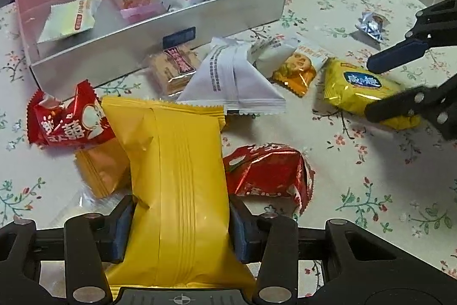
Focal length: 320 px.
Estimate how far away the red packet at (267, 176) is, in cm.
18.6
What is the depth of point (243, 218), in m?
0.113
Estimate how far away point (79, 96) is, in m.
0.208
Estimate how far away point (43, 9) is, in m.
0.354
